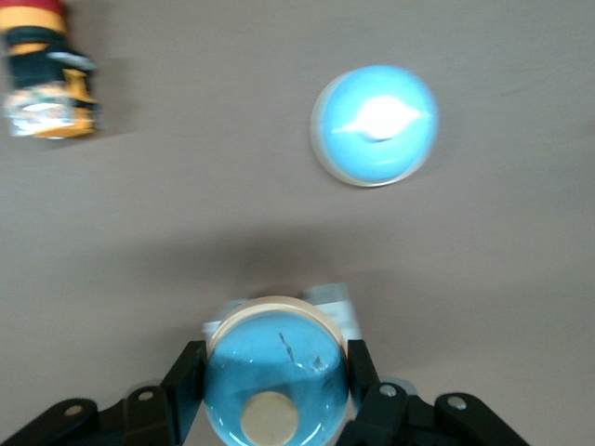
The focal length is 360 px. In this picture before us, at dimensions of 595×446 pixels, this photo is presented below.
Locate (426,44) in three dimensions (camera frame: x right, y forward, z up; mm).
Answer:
(70, 198, 100)

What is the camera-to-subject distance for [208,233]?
219 mm

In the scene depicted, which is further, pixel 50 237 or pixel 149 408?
pixel 50 237

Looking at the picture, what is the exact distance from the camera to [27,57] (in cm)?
18.5

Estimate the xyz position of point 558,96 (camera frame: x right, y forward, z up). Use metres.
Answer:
(0.143, 0.196, 0.071)

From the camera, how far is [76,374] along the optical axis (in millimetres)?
236

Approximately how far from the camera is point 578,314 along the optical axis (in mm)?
209

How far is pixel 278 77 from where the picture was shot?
8.09 inches

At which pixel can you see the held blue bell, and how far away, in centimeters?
[273,386], 12.5 centimeters

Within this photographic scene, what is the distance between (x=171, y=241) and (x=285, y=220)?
7.2 centimetres

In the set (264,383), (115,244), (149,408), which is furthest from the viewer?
(115,244)

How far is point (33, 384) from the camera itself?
0.786 ft

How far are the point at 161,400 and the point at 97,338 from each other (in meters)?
0.15

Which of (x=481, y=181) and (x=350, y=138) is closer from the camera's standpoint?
(x=350, y=138)

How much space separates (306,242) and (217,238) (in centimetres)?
5.4

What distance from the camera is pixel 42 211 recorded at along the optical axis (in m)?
0.22

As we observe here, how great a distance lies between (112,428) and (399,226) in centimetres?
16.7

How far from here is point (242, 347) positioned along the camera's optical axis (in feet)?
0.44
